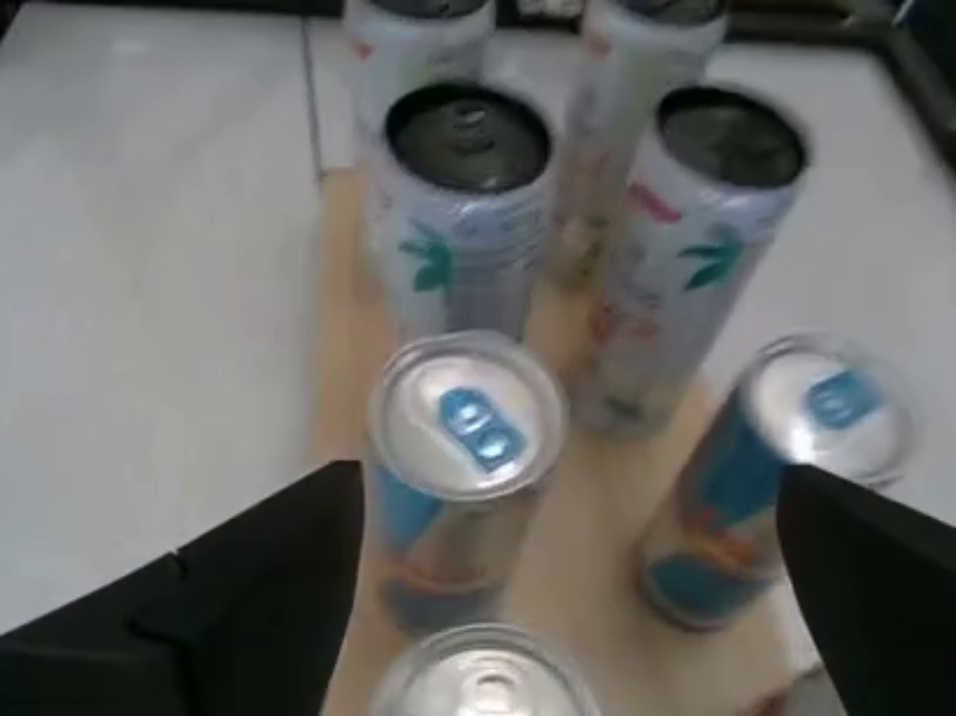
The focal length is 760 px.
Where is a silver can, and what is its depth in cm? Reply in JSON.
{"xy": [487, 712], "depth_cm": 17.5}
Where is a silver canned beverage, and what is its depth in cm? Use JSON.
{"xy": [812, 410], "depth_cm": 22.0}
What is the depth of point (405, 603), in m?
0.27
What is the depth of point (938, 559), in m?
0.07
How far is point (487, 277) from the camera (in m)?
0.25
